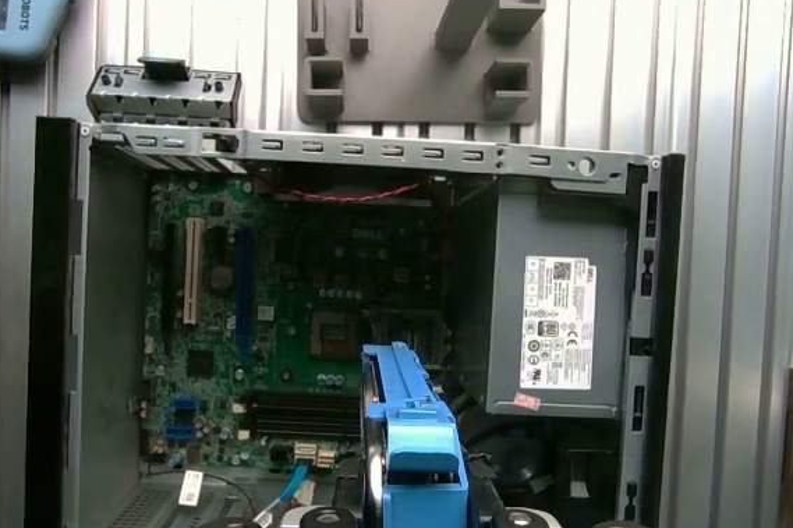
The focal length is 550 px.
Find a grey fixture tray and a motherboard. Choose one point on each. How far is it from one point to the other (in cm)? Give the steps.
Grey fixture tray: at (420, 28), depth ≈ 46.6 cm
Motherboard: at (272, 286), depth ≈ 45.8 cm
Gap in the image plane ≈ 25.1 cm
Depth gap = 46.6 - 45.8 = 0.8 cm
Distance = √(gap in the image plane² + depth gap²) = √(25.1² + 0.8²) = 25.1 cm
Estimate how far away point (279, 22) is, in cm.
47.0
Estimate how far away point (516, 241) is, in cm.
32.0
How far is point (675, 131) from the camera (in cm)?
48.1
